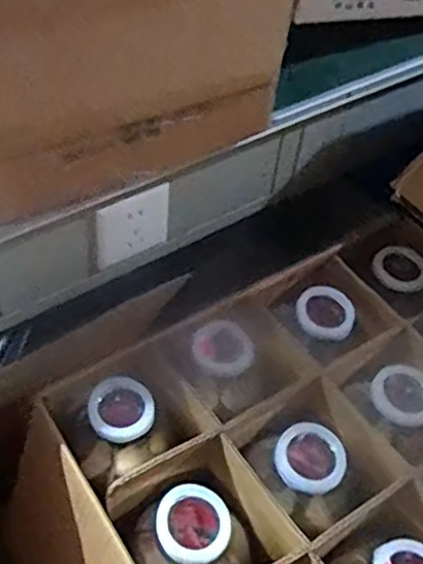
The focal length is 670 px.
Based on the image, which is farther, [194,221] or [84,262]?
[194,221]

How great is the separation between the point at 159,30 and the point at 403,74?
0.382 m

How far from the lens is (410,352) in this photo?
0.671 meters

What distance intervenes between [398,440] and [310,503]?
120mm

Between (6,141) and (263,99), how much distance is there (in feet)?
0.767

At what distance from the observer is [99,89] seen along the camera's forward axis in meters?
0.461

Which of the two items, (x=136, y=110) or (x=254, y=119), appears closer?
(x=136, y=110)

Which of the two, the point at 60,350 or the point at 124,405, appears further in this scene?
the point at 60,350

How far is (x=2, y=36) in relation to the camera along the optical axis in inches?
15.46

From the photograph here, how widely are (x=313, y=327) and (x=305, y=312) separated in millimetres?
16

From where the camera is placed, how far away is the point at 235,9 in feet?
1.567

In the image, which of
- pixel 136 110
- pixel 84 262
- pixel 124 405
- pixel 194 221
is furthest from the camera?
pixel 194 221

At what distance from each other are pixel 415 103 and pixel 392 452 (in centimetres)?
44.3

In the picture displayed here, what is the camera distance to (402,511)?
59.1 centimetres

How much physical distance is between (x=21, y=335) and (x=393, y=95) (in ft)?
1.904

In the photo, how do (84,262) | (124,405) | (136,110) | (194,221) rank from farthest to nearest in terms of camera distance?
1. (194,221)
2. (84,262)
3. (124,405)
4. (136,110)

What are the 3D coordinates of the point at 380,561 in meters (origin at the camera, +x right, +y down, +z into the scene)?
(0.124, 0.206, 0.533)

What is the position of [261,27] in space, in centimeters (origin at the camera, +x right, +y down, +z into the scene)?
(3.8, -19.6, 50.7)

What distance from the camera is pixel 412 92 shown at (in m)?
0.788

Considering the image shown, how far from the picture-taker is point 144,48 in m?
0.455

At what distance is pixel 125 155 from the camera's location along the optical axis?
1.736 feet

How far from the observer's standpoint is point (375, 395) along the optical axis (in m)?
0.635

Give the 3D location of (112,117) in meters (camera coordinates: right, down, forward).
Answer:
(-0.074, -0.123, 0.488)
